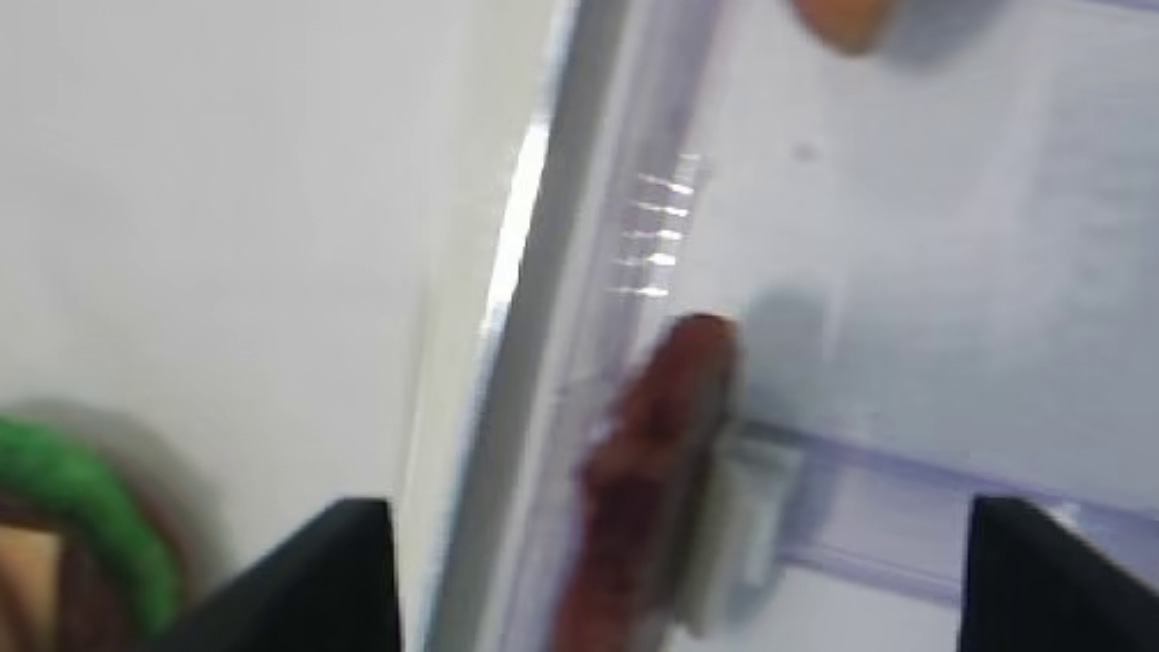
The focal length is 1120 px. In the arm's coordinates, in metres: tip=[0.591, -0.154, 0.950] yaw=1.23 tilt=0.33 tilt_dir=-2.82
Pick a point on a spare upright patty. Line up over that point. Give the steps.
Spare upright patty: at (641, 540)
Going straight down, the gripper lands at: (809, 365)
Gap right in the image ≈ -0.021 m
Gap up in the image ≈ -0.019 m
Image right, in the arm's axes = (cos(yaw), sin(yaw)) = (cos(1.23), sin(1.23)) = (0.334, 0.942)
Image up, in the arm's axes = (-sin(yaw), cos(yaw)) = (-0.942, 0.334)
Move = gap right × image right + gap up × image up = -0.021 × (0.334, 0.942) + (-0.019) × (-0.942, 0.334) = (0.011, -0.026) m
Target = tip + move = (0.591, -0.154) + (0.011, -0.026) = (0.602, -0.180) m
Length of the move = √(0.011² + (-0.026)²) = 0.028 m
Lined up already (within 0.02 m)? 0.028 ≥ 0.02, so no
